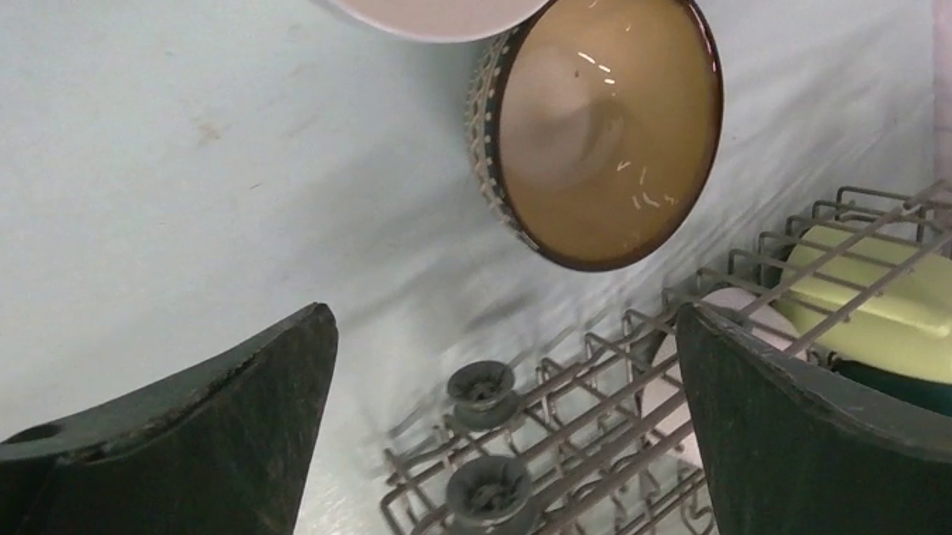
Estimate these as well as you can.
Question: Would you say the dish rack at 619,528 sits to the right of the claw? (yes/no)
Answer: yes

Question: Would the gripper's fingertips be past the dish rack at 619,528 after a 1.1 cm push forward? (yes/no)
Answer: no

